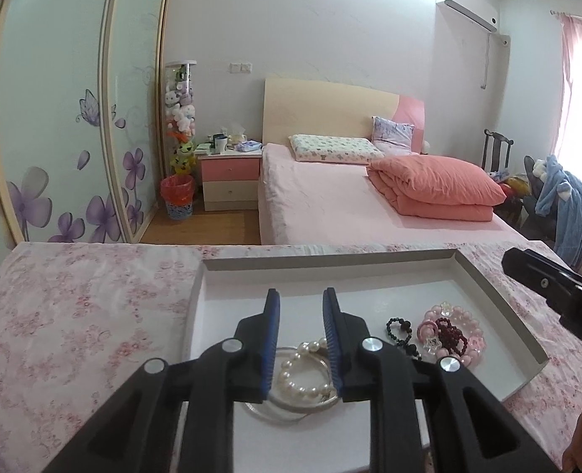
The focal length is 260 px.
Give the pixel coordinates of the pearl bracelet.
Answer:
(302, 373)

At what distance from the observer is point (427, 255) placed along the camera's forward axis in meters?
0.298

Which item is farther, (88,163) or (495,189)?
(495,189)

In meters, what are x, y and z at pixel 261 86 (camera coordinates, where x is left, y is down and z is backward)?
(0.249, -1.207, -1.818)

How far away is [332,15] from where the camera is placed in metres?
1.527

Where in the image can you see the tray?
[492,304]

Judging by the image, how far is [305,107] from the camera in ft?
6.207

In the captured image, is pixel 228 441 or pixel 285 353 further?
pixel 285 353

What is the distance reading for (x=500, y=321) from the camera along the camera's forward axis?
213mm

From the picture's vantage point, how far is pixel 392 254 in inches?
11.37

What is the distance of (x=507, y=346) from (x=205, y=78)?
7.411ft

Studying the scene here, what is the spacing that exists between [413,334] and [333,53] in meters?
2.216

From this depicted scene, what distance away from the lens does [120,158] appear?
1.251 m

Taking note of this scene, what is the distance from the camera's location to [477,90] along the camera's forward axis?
6.399 ft

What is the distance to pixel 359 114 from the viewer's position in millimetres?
1960

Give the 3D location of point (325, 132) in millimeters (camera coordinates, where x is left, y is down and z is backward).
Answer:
(-286, -866, -2011)

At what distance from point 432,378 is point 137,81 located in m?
1.969

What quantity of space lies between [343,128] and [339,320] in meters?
2.174

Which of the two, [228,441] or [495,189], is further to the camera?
[495,189]
